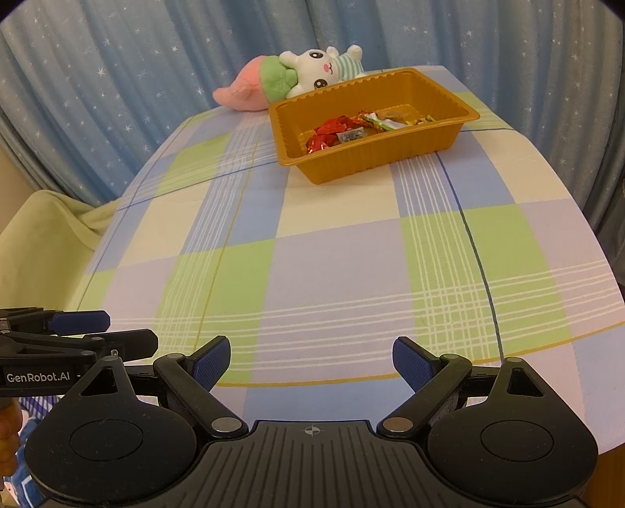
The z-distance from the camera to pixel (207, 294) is 12.9 inches.
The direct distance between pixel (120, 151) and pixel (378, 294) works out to 48.2 inches.
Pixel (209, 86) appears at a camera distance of 30.1 inches.
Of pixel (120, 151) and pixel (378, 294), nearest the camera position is pixel (378, 294).
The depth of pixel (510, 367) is 2.9 inches.
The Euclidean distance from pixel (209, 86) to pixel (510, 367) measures 39.6 inches.
